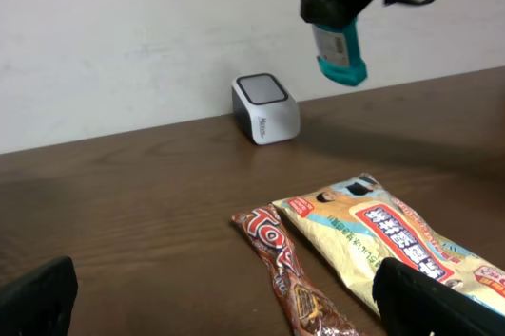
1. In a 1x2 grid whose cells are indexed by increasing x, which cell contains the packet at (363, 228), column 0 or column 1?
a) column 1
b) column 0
a) column 1
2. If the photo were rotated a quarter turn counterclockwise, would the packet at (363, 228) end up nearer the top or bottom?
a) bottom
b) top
b) top
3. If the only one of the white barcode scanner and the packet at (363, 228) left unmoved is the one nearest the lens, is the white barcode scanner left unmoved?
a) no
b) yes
a) no
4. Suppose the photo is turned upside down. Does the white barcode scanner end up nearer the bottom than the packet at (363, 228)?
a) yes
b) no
a) yes
